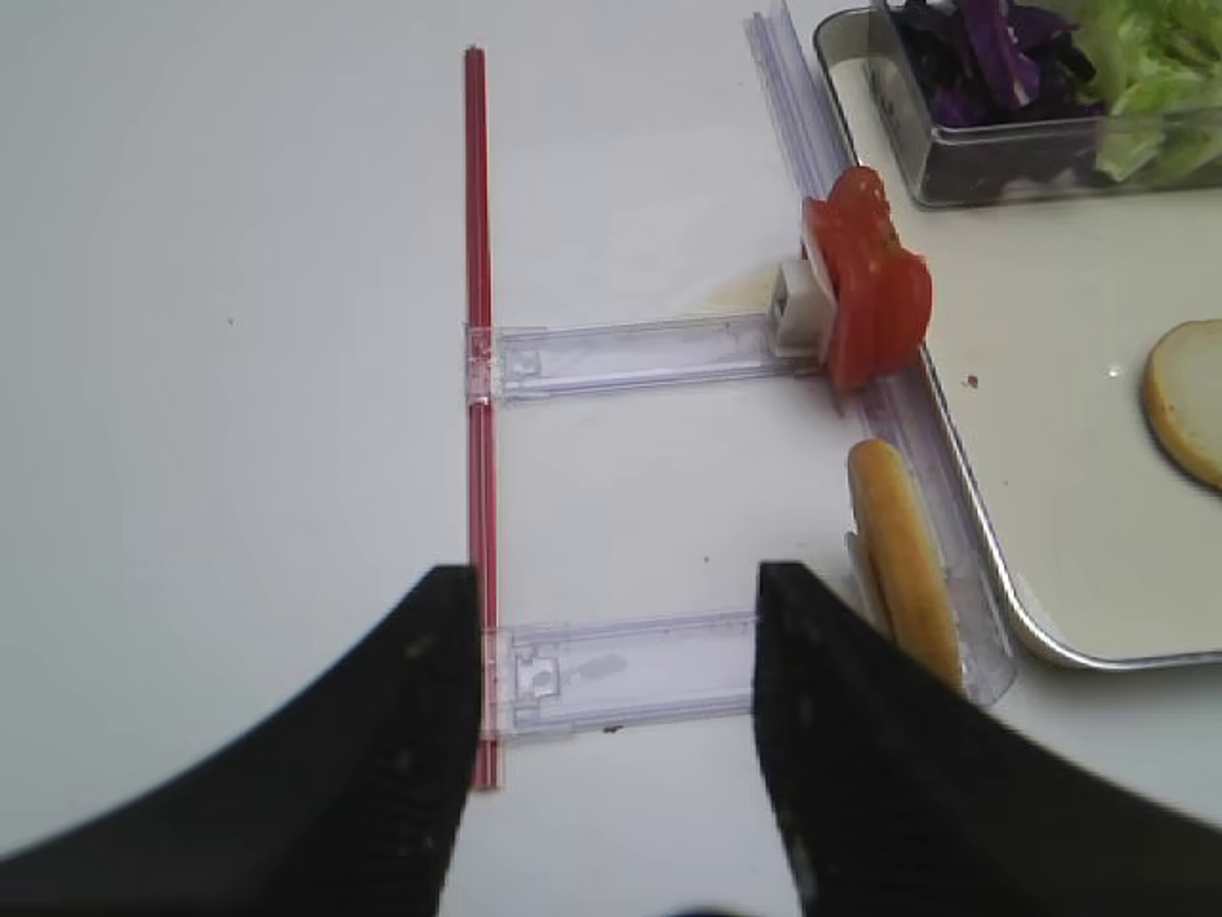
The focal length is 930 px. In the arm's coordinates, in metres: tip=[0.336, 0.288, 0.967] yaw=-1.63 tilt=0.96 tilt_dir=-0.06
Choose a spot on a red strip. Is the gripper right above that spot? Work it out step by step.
Red strip: at (482, 440)
Where the gripper would land: (612, 878)
Gap right in the image: about -0.053 m
Gap up in the image: about 0.164 m
Image right, in the arm's axes = (cos(yaw), sin(yaw)) = (cos(-1.63), sin(-1.63)) = (-0.059, -0.998)
Image up, in the arm's axes = (-sin(yaw), cos(yaw)) = (0.998, -0.059)
Move = gap right * image right + gap up * image up = -0.053 * (-0.059, -0.998) + 0.164 * (0.998, -0.059) = (0.167, 0.043) m
Target = tip + move = (0.336, 0.288) + (0.167, 0.043) = (0.503, 0.331) m
Length of the move = sqrt(0.167^2 + 0.043^2) = 0.172 m
Lined up (within 0.02 m)? 0.172 >= 0.02, so no
